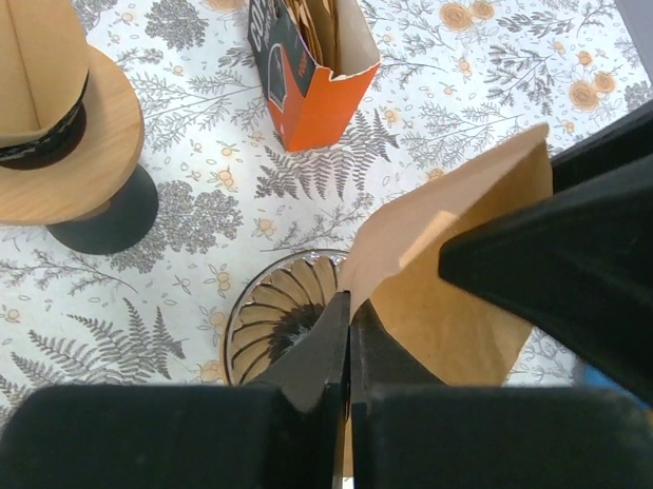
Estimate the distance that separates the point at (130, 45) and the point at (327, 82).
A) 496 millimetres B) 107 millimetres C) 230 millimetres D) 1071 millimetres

C

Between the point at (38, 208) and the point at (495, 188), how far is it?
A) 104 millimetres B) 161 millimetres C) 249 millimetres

C

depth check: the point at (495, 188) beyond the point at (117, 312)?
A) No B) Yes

A

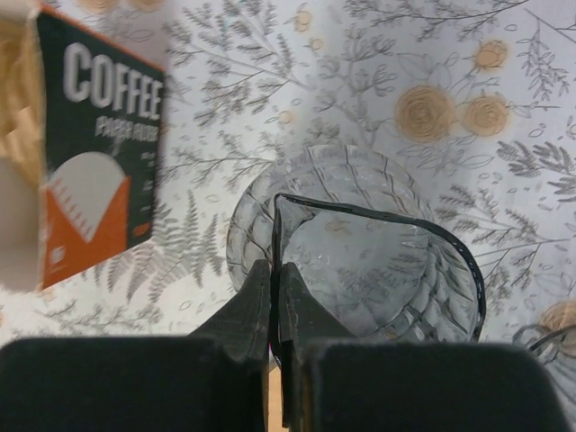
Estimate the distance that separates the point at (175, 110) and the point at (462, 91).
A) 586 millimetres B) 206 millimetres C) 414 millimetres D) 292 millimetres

B

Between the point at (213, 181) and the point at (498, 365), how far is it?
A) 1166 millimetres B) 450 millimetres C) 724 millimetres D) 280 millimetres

D

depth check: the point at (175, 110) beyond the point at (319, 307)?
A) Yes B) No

A

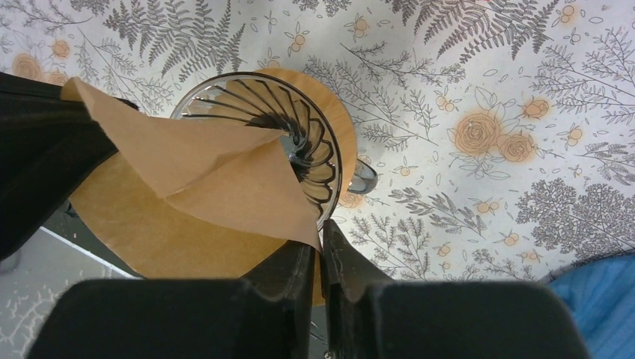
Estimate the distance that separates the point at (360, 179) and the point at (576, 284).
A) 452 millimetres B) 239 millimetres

B

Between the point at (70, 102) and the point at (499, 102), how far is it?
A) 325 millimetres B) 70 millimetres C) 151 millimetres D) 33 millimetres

A

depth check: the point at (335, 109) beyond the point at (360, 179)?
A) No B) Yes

A

